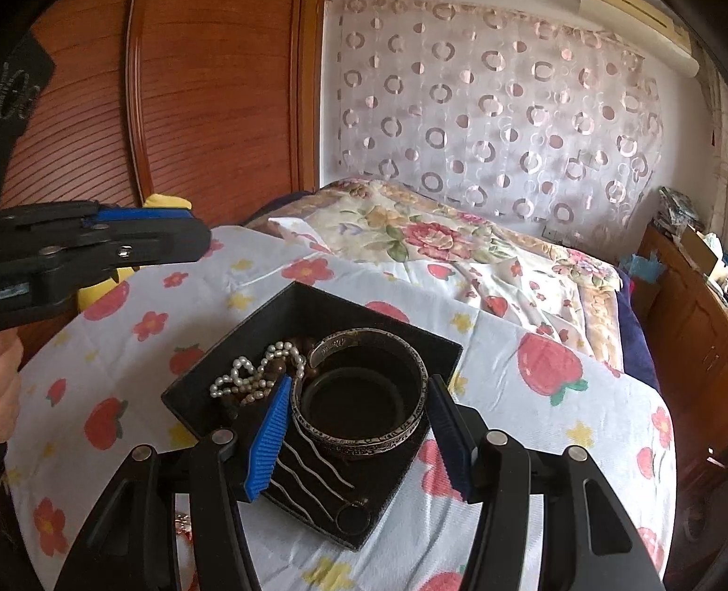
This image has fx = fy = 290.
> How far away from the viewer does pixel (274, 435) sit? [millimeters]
Around 85 mm
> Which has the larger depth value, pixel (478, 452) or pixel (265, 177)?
Pixel (265, 177)
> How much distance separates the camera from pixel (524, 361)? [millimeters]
Around 226 mm
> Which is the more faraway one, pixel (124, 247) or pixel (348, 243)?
Pixel (348, 243)
